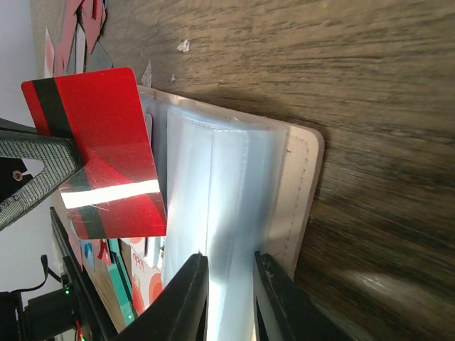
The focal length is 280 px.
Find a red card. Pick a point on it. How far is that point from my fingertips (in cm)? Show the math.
Where the fingertips would meet: pixel (230, 270), depth ≈ 9.5 cm
Red card: pixel (112, 200), depth ≈ 14.2 cm
Forward = object depth − fingertip depth = 14.2 − 9.5 = 4.7 cm
Right of the fingertips ≈ -6.0 cm
Down from the fingertips ≈ -1.9 cm
Straight-line distance = √(forward² + right² + down²) = √(4.7² + (-6.0)² + (-1.9)²) = 7.9 cm
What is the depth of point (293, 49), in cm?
8.2
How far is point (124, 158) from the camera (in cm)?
13.3
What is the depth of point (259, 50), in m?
0.09
